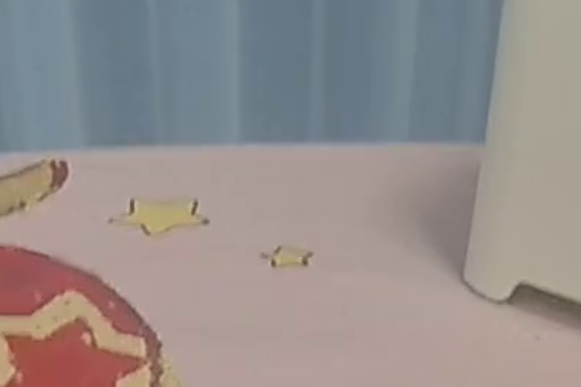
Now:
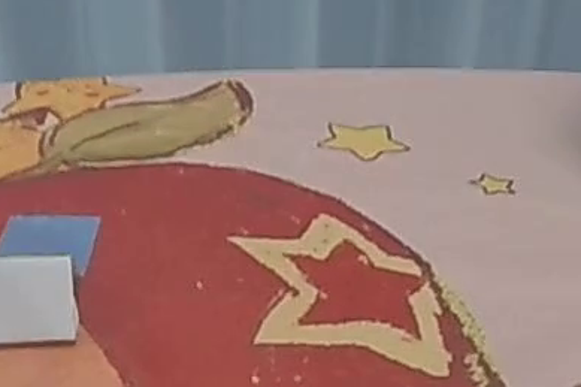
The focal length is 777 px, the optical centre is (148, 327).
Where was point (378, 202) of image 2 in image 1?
[140, 278]
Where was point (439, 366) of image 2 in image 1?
out of view
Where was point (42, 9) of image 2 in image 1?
out of view
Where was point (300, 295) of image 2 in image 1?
out of view
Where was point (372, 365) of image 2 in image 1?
out of view
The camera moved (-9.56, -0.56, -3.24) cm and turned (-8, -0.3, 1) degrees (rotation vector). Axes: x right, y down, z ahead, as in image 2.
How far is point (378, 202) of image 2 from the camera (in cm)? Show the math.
In image 1: (140, 278)
Lens distortion: too large to triangulate
Estimated depth ≈ 30.9 cm
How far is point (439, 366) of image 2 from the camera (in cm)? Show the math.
In image 1: out of view, so can't triangulate
Estimated depth ≈ 22.7 cm
